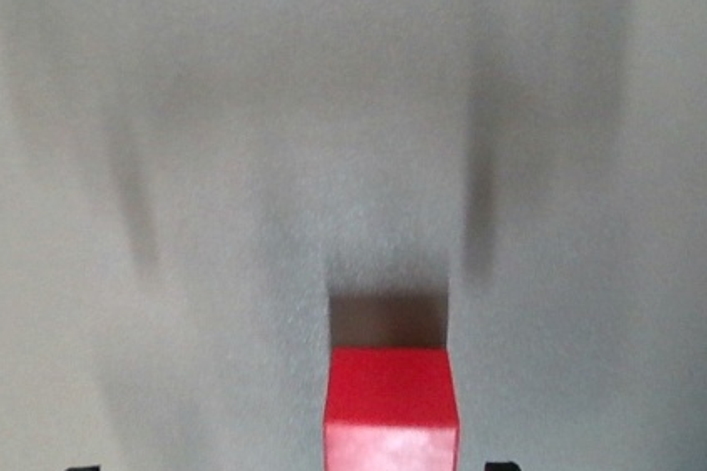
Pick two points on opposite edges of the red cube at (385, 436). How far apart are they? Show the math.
Physical size ≈ 3.3 cm
Edges: (324, 435), (456, 438)
Size in the image = √((456 − 324)² + (438 − 435)²) = 132 px
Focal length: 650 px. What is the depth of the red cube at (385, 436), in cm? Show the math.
Distance from the camera = focal length × physical size ÷ size in the image = 650 × 3.3 ÷ 132 = 16.2 cm
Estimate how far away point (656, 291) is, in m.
0.187
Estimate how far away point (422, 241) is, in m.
0.183
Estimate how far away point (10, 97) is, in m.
0.170
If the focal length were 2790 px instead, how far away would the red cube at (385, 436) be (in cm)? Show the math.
Distance from the camera = focal length × physical size ÷ size in the image = 2790 × 3.3 ÷ 132 = 69.8 cm
